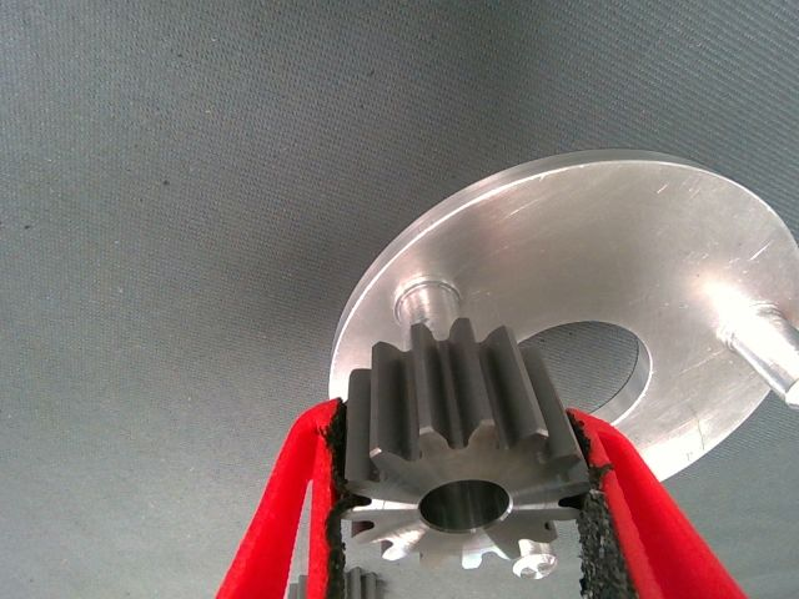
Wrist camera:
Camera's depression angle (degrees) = 55
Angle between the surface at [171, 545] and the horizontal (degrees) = 0
